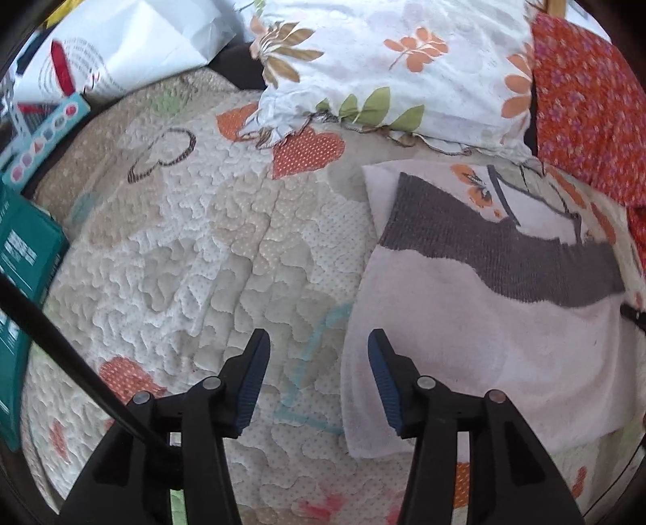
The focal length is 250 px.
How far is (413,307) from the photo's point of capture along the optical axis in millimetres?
157

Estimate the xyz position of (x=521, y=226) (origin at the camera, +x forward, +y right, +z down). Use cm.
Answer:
(21.1, 23.1, -5.0)

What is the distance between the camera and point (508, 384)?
0.429 feet

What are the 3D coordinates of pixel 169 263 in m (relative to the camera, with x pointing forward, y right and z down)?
(0.192, -0.134, -0.006)

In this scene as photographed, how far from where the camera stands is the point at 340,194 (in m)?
0.23

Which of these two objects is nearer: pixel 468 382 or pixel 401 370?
pixel 401 370

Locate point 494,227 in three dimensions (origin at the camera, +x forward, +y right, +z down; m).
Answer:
(0.189, 0.165, -0.041)

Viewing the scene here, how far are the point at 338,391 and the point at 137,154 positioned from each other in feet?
1.31

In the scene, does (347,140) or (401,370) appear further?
(347,140)

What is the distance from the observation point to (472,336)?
0.479ft

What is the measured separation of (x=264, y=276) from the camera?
0.19 metres

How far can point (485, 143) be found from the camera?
255mm

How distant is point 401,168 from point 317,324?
0.17 m

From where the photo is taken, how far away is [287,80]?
0.833 feet

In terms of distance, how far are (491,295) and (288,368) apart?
0.16 meters

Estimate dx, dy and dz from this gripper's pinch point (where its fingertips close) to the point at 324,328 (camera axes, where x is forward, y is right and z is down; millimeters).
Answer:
(45, 4, 7)

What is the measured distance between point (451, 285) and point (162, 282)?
0.23m

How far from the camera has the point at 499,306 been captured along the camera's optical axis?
155 mm

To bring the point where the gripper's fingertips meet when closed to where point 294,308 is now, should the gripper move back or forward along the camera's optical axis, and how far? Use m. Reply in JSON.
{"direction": "forward", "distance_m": 0.052}

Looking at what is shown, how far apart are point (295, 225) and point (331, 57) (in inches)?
8.73

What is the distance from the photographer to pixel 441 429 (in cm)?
5.4

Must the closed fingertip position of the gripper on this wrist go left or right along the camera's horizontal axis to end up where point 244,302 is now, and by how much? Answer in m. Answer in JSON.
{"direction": "left", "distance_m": 0.057}

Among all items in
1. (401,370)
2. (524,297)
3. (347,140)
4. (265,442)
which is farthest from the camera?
(347,140)

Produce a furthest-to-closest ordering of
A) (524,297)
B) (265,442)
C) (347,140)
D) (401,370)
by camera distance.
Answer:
(347,140)
(524,297)
(265,442)
(401,370)

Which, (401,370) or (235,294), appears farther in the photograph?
(235,294)

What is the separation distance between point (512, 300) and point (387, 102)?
0.25 metres

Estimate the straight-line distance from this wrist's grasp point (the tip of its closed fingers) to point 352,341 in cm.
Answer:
3.4
